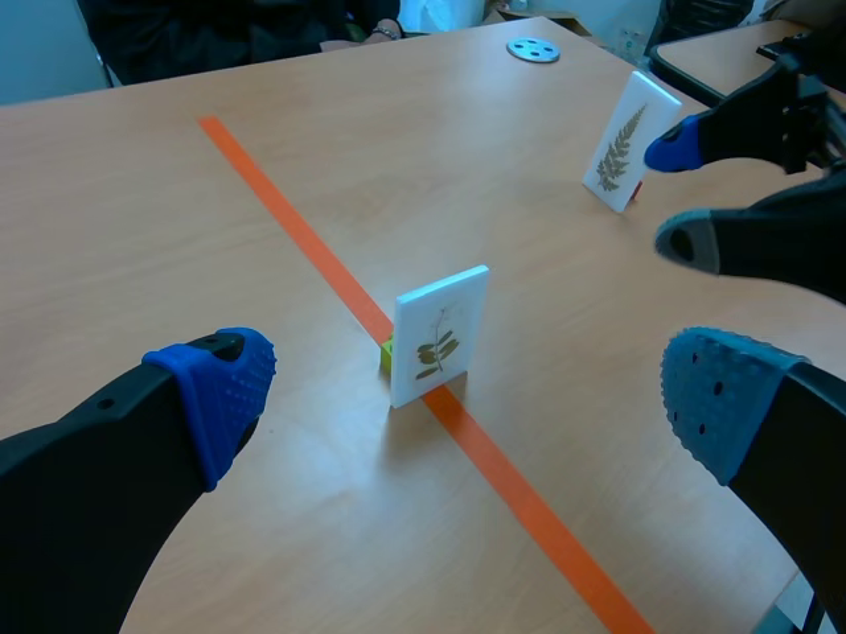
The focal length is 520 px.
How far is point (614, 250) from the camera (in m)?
0.44
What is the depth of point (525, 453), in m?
0.32
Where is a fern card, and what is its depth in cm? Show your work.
Pixel: (648, 108)
Endpoints: (602, 199), (659, 86)
Size in pixels = √((659 - 602)² + (199 - 86)²) = 127 px
True size ≈ 10.7 cm
Depth = focal length × true size / size in pixels = 520 × 10.7 / 127 = 43.8 cm
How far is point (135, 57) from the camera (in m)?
0.73
